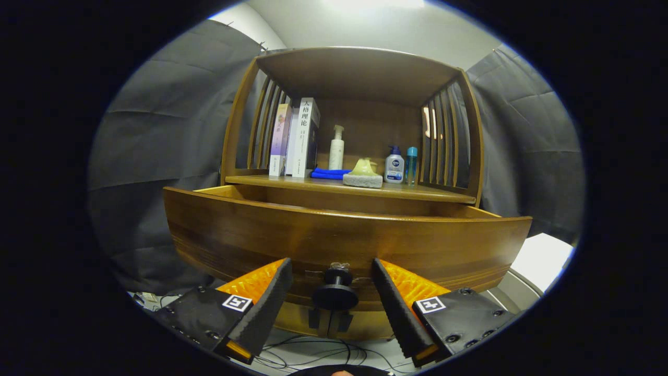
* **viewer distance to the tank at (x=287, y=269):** tank not found
